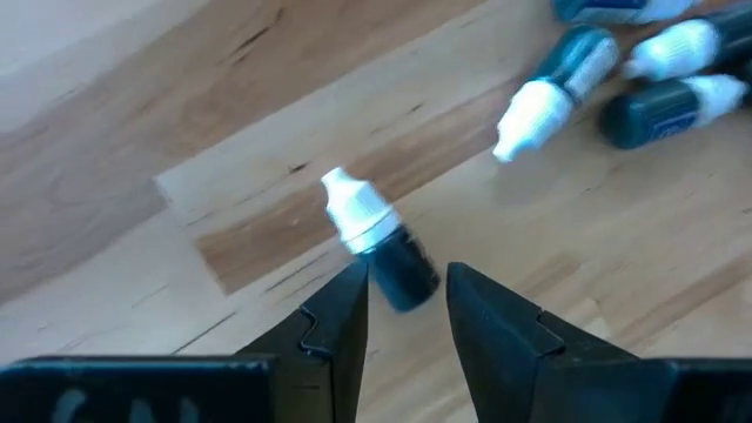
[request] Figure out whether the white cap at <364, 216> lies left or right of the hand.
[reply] left
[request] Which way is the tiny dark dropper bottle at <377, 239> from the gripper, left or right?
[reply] left
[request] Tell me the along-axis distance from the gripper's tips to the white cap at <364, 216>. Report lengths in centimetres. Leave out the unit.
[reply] 1
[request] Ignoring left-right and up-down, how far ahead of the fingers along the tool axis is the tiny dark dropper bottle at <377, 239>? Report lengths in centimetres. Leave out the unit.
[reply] 1
